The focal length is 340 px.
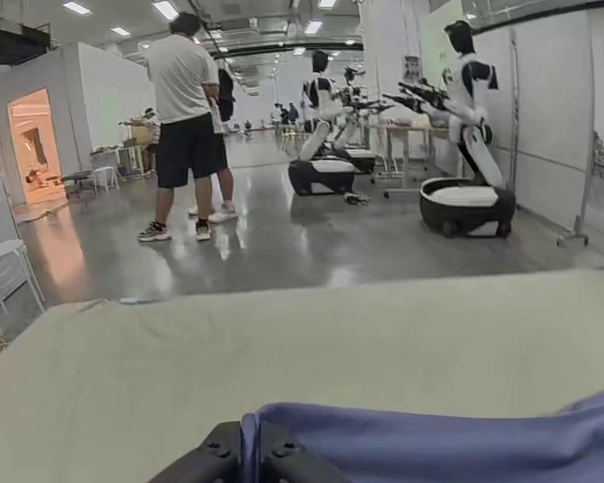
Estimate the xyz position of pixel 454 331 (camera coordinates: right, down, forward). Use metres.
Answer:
(0.287, 0.158, 0.581)

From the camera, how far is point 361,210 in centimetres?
307.5

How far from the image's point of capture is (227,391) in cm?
45.7

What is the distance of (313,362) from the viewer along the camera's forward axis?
519 mm

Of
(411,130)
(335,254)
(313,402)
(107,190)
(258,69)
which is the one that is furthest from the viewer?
(258,69)

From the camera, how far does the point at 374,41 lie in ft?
16.990

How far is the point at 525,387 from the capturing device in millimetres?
426

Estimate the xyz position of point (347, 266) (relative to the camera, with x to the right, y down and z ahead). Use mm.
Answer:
(267, 143, 1993)

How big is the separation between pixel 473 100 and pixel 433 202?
781mm

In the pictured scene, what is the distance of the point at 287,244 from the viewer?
237.7cm

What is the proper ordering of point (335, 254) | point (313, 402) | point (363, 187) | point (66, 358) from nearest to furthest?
1. point (313, 402)
2. point (66, 358)
3. point (335, 254)
4. point (363, 187)

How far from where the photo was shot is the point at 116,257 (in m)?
2.373

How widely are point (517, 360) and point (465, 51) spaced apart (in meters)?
2.352

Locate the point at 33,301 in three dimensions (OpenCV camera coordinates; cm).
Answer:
(-169.5, 34.6, 167.2)

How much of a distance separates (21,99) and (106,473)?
8.007 metres

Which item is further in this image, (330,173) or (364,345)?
(330,173)

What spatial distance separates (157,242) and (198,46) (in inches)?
61.45

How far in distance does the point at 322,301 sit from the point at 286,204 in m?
2.815

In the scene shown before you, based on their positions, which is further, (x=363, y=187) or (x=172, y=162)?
(x=363, y=187)

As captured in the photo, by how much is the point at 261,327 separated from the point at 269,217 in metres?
2.461

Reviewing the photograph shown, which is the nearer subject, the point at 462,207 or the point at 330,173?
the point at 462,207

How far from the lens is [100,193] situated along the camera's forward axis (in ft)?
17.458

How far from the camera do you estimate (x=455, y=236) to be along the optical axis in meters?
2.388
